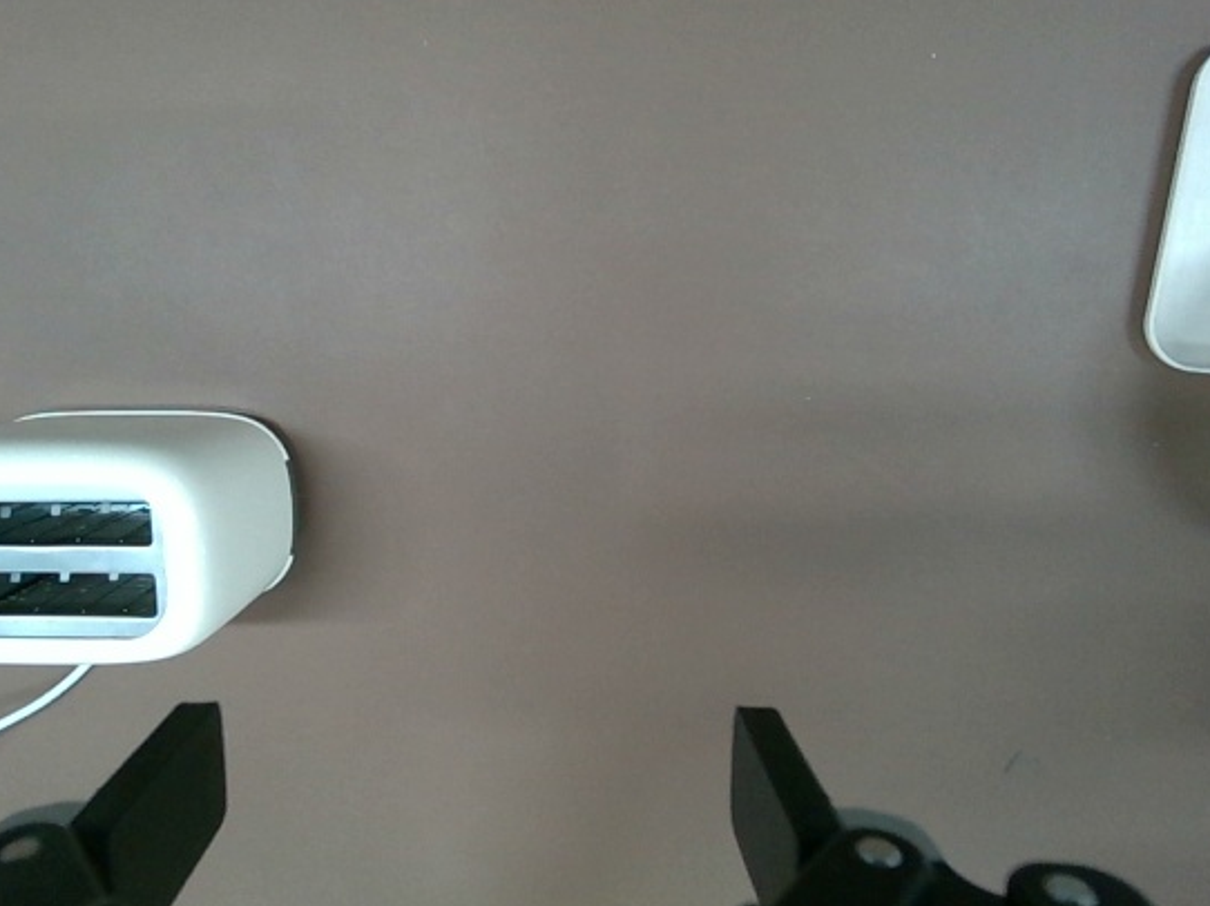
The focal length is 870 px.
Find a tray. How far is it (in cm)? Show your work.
Position in the image: (1199, 222)
Endpoints: (1191, 83), (1191, 371)
Size in the image = 371 - 83 = 288 px
Physical size ~ 19.3 cm
Depth = focal length * physical size / size in the image = 870 * 19.3 / 288 = 58.3 cm
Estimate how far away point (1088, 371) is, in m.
0.602
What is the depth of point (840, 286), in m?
0.601
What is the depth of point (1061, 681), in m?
0.630
